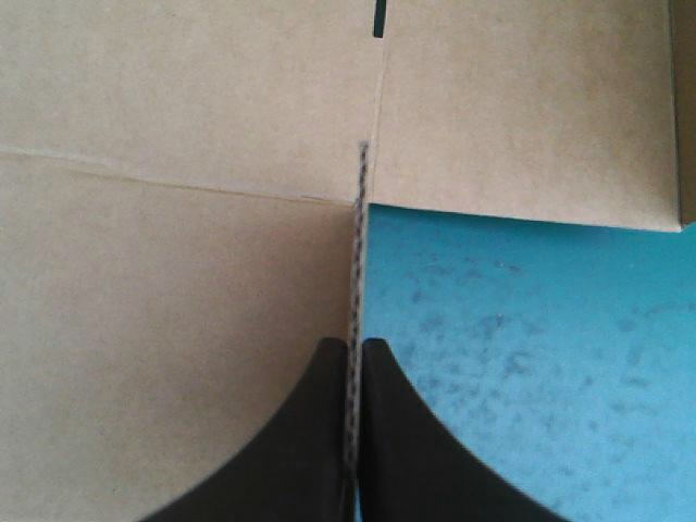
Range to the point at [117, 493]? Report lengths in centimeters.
15.3 cm, roughly.
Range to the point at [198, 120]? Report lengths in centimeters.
17.9 cm, roughly.
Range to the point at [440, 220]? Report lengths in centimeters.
18.8 cm, roughly.
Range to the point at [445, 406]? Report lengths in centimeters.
17.5 cm, roughly.
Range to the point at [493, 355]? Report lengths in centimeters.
18.2 cm, roughly.
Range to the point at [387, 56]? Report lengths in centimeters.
19.7 cm, roughly.
